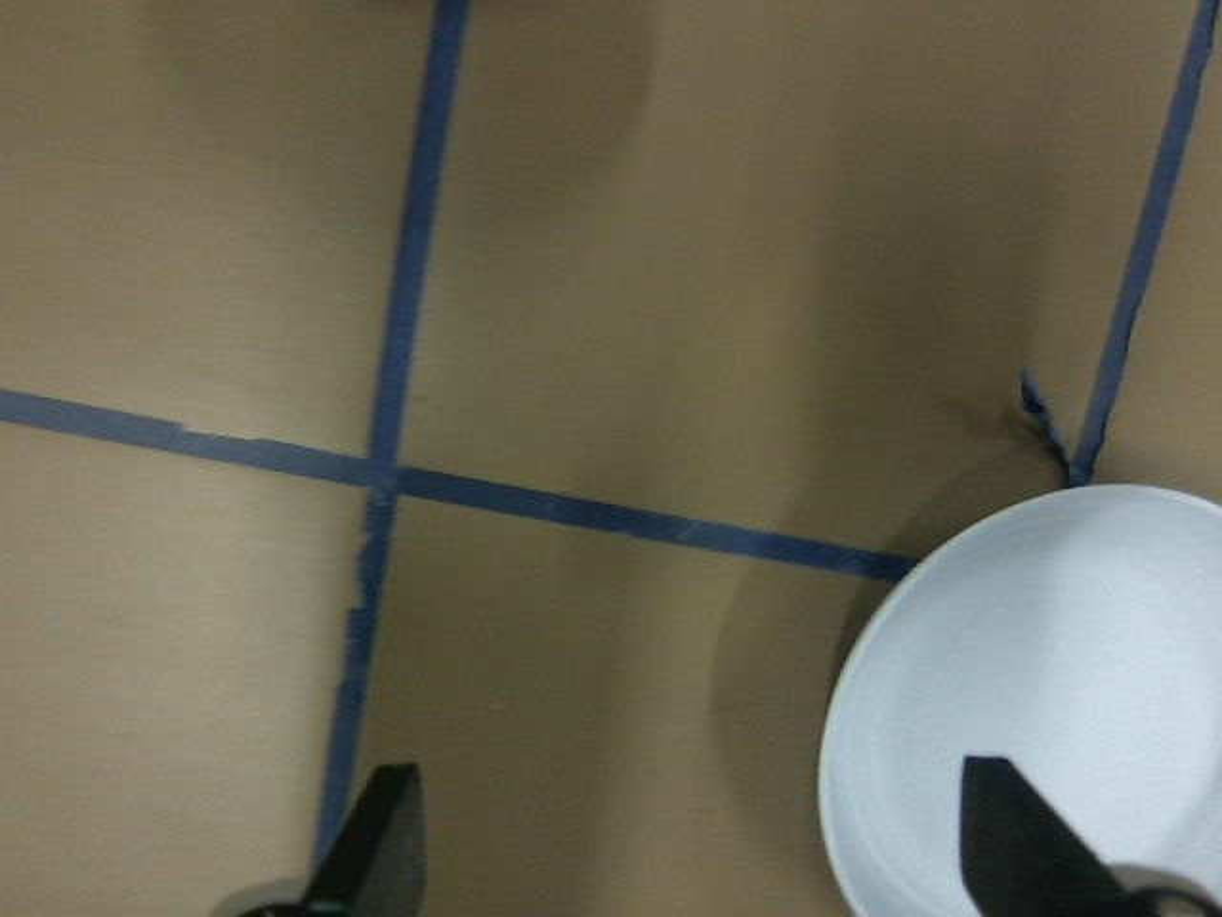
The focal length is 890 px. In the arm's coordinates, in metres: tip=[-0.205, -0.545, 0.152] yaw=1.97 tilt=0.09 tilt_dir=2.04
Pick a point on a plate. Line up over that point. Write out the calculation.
Plate: pixel (1051, 640)
Going straight down, the gripper lands at: (616, 583)
Error right in the picture ≈ 0.161 m
Error up in the picture ≈ -0.030 m
Picture right, in the arm's axes = (cos(yaw), sin(yaw)) = (cos(1.97), sin(1.97)) = (-0.389, 0.921)
Picture up, in the arm's axes = (-sin(yaw), cos(yaw)) = (-0.921, -0.389)
Move = error right × picture right + error up × picture up = 0.161 × (-0.389, 0.921) + (-0.030) × (-0.921, -0.389) = (-0.035, 0.160) m
Target = tip + move = (-0.205, -0.545) + (-0.035, 0.160) = (-0.240, -0.385) m
Length of the move = √((-0.035)² + 0.160²) = 0.164 m
Already lined up (within 0.02 m)? 0.164 ≥ 0.02, so no
